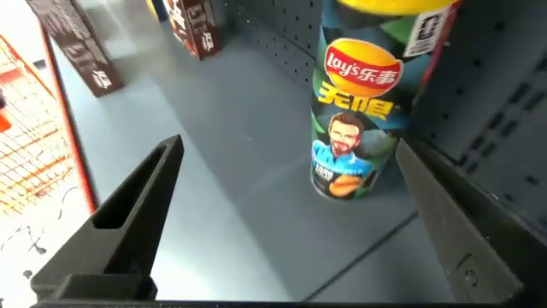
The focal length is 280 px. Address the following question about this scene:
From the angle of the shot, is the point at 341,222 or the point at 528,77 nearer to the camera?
the point at 528,77

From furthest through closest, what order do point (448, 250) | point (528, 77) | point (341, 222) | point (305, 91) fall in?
point (305, 91), point (341, 222), point (528, 77), point (448, 250)

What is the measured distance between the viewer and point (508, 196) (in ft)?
0.711

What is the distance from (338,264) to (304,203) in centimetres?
7.3

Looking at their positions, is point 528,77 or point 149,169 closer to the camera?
point 149,169

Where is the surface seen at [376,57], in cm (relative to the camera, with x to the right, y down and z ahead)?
(5.8, -5.4, 15.8)

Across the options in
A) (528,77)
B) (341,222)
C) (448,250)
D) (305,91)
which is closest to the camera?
(448,250)

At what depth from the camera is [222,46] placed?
46.6cm

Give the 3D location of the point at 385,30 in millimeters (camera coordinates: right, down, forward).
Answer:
(58, -64, 145)

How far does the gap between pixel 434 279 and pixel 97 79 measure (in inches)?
18.98

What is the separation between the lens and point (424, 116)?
0.251 m

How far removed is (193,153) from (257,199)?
113 mm

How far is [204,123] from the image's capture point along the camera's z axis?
394 millimetres

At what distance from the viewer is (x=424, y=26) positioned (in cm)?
14.1

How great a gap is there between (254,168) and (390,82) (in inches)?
8.27

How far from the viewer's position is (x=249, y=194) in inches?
12.86

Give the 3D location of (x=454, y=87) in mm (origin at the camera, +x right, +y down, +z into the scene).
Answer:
(139, -51, 215)

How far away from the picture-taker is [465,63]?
20.0cm

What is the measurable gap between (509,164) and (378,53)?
141 millimetres

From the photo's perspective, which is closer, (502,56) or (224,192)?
(502,56)

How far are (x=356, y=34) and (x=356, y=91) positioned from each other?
0.039 m

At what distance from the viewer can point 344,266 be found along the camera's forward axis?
26.9cm

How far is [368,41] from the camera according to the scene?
153 mm
